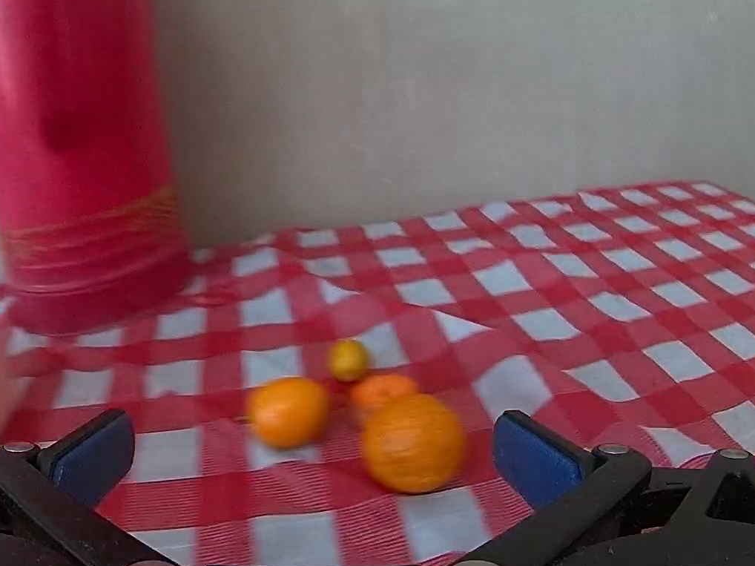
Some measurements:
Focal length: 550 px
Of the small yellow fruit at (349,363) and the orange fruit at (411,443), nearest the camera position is the orange fruit.
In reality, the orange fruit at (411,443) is 0.04 meters wide.
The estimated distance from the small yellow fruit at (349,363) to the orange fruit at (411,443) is 0.08 meters.
